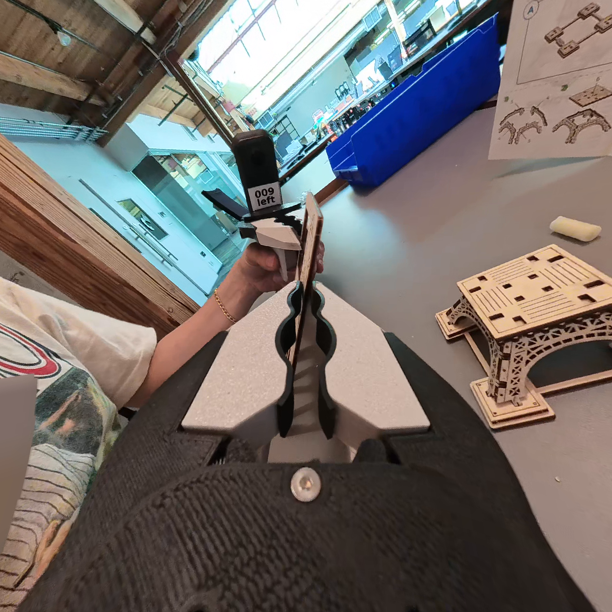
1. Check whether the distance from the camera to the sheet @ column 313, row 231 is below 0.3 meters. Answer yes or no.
yes
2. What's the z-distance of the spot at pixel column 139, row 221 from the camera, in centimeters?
425.1 centimeters
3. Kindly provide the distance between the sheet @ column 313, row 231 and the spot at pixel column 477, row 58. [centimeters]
54.3 centimeters
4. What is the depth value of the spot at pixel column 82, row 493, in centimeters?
23.6 centimeters
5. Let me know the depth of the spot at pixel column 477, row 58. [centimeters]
42.1 centimeters
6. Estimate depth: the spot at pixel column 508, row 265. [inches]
5.4 inches
